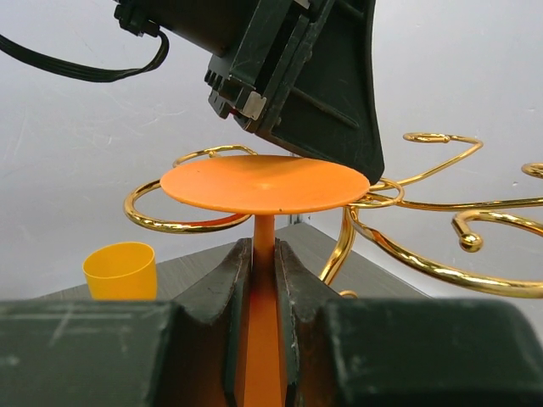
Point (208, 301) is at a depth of 80 millimeters.
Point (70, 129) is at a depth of 594 millimeters.
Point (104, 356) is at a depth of 31 millimeters.
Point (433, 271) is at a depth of 84 millimeters.
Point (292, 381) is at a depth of 66 millimeters.
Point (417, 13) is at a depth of 538 millimeters.
